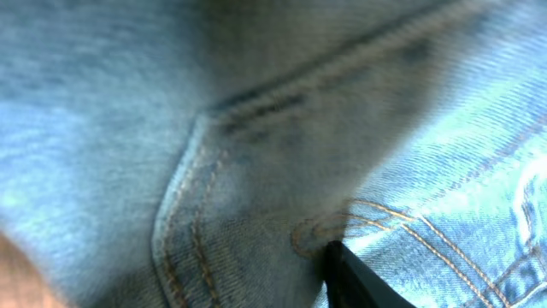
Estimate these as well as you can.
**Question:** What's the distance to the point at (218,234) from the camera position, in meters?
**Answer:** 0.083

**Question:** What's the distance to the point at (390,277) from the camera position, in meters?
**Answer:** 0.104

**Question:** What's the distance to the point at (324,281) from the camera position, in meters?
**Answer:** 0.093

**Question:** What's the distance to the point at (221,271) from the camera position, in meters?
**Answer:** 0.085

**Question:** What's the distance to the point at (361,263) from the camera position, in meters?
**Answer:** 0.074

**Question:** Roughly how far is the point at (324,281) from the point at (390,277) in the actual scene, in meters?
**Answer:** 0.029

